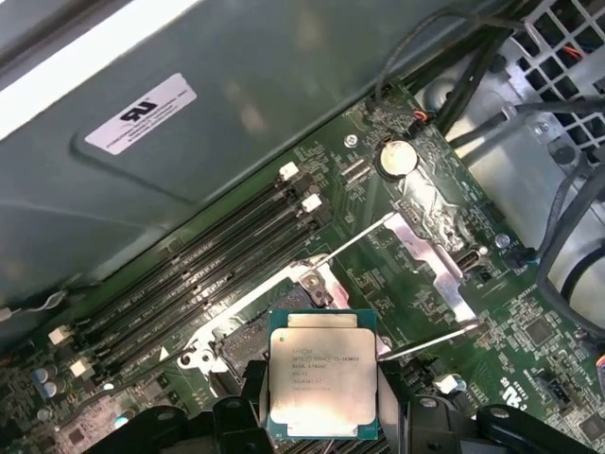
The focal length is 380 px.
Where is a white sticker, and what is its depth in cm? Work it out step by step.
Location: (149, 111)
Endpoints: (99, 147), (188, 83)
Apparent size = sqrt((188 - 99)^2 + (147 - 83)^2) = 110 px
Real size: about 3.0 cm
Depth = focal length * real size / apparent size = 380 * 3.0 / 110 = 10.4 cm
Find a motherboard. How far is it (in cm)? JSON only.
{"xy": [168, 333], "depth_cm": 20.7}
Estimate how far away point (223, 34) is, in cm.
9.2
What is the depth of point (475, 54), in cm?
22.1
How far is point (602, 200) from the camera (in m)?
0.220
